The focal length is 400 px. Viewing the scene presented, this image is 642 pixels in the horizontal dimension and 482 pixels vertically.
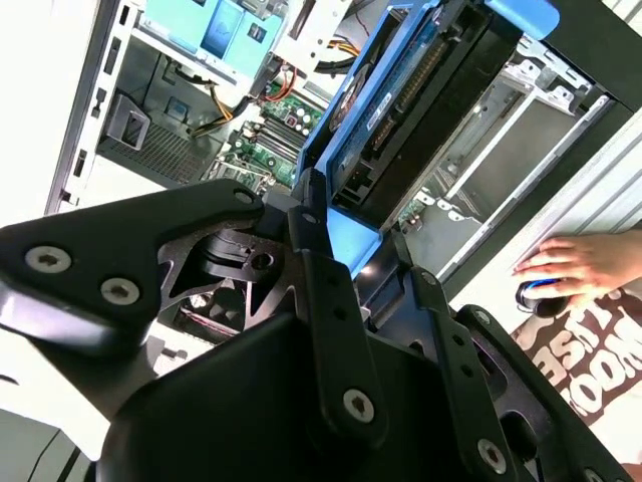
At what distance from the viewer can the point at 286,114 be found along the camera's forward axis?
0.447 meters

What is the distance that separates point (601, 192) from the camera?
20.04 inches

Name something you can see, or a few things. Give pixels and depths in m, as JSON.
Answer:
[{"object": "disk", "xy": [401, 111], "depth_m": 0.132}]

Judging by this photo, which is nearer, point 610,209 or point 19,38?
point 19,38

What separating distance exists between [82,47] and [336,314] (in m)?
0.288

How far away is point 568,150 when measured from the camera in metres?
0.306

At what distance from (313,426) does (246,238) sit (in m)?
0.057

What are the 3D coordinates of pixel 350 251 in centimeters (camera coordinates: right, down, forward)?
(1.1, 0.4, 14.3)

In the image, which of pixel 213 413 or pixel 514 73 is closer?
pixel 213 413

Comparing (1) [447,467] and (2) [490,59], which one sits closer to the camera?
(1) [447,467]

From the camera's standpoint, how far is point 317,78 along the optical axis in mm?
437

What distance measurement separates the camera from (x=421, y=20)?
13.3 cm

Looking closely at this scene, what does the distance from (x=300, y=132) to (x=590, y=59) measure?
27.5 cm

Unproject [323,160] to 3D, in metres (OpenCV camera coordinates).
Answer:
(0.002, -0.033, 0.164)

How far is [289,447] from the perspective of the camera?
6.1cm

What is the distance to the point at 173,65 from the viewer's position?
1.389ft

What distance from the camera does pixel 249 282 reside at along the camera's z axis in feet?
0.373

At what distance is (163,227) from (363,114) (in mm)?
94
